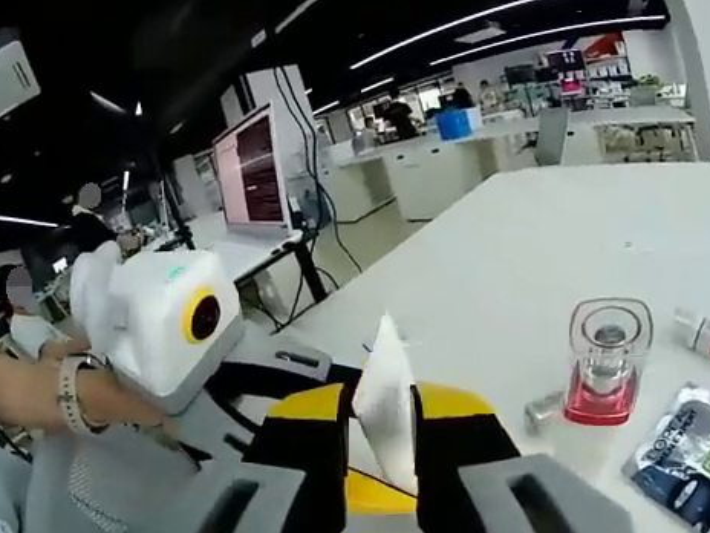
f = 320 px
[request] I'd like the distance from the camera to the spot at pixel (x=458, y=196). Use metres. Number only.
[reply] 2.64
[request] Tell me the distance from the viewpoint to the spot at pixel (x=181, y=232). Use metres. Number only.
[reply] 1.31
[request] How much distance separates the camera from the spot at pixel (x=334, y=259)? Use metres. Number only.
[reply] 2.93
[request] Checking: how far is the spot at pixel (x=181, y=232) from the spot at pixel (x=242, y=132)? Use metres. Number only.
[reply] 0.93
